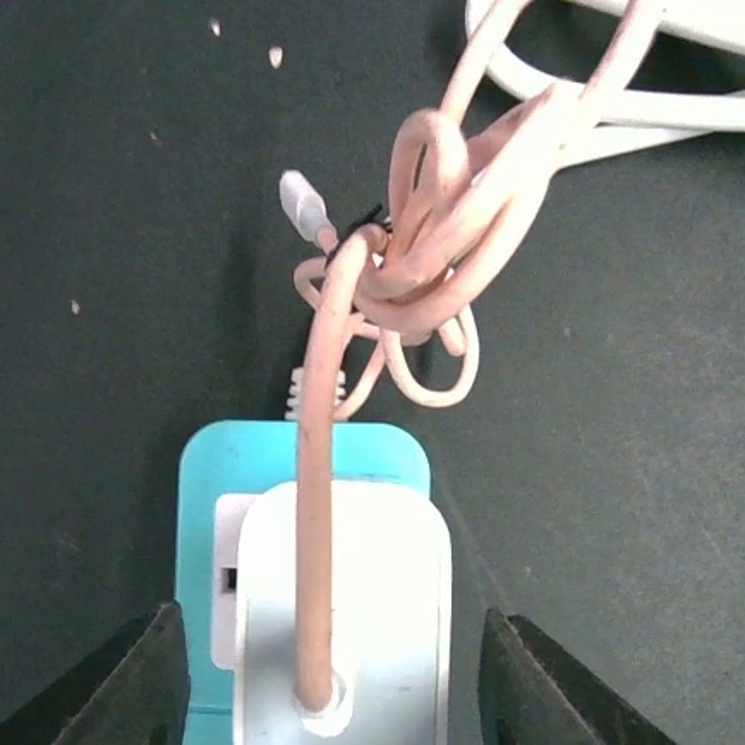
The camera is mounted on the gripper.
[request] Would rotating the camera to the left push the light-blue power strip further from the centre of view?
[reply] No
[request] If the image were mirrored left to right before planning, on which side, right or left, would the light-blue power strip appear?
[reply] Right
